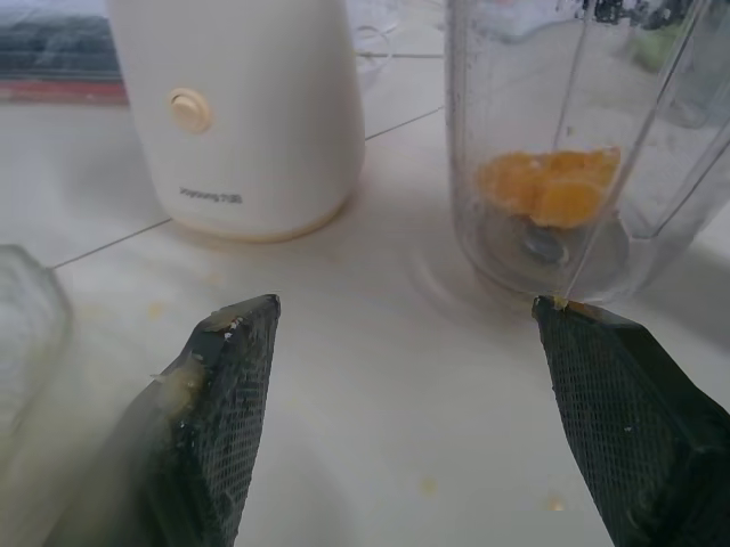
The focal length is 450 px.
Q1. Quick one: the surface at (165, 213) or the little orange pulp near (183, 382), which is farther out from the camera?
A1. The surface at (165, 213)

Q2. Given 16 cm, is the surface at (220, 108) nearer the camera than that? Return a boolean.
A2. False

Q3. How far back from the lens is the surface at (213, 279), in cm?
A3. 24.8 cm

Q4. Now find how far the surface at (316, 246) is from the little orange pulp near (183, 382). [cm]
A4. 20.4 cm

Q5. depth from camera for the surface at (49, 284)
[cm]
A5. 24.8 cm

